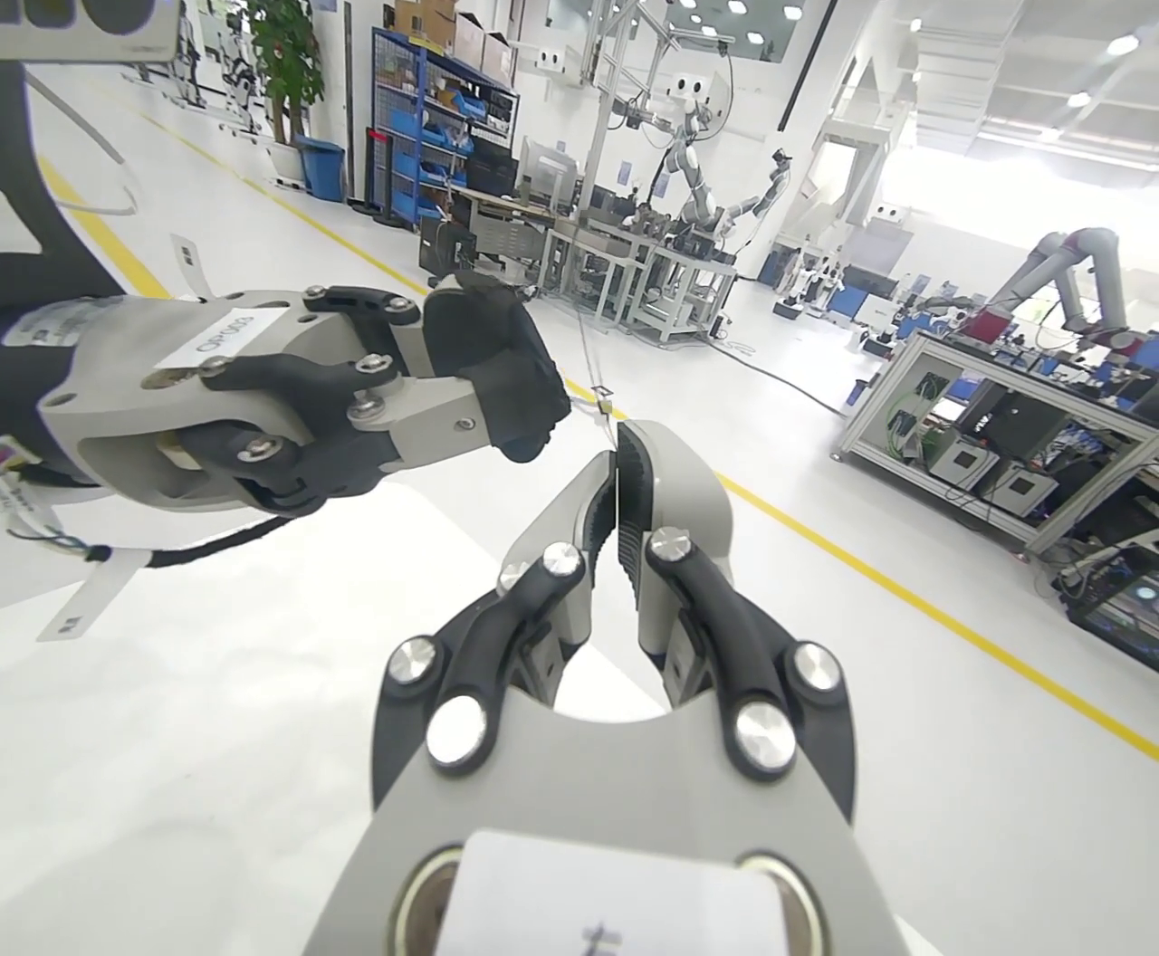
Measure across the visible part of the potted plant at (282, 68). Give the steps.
True size ~ 56.4 cm
Edge pixels: (261, 73), (319, 61)
Size in pixels = sqrt((319 - 261)**2 + (73 - 61)**2) = 59 px
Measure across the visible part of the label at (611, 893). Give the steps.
True size ~ 3.6 cm
Edge pixels: (452, 893), (777, 893)
Size in pixels = 777 - 452 = 325 px
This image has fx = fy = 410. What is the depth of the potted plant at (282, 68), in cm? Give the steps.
Depth = focal length * true size / size in pixels = 410 * 56.4 / 59 = 391.9 cm
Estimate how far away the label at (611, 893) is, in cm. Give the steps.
Depth = focal length * true size / size in pixels = 410 * 3.6 / 325 = 4.5 cm
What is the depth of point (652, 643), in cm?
9.3
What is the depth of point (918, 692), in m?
1.382
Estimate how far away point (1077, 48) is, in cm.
368.4
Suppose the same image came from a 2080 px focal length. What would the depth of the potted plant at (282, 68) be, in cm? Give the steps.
Depth = focal length * true size / size in pixels = 2080 * 56.4 / 59 = 1988.3 cm
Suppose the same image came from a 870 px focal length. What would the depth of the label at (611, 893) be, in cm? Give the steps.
Depth = focal length * true size / size in pixels = 870 * 3.6 / 325 = 9.6 cm
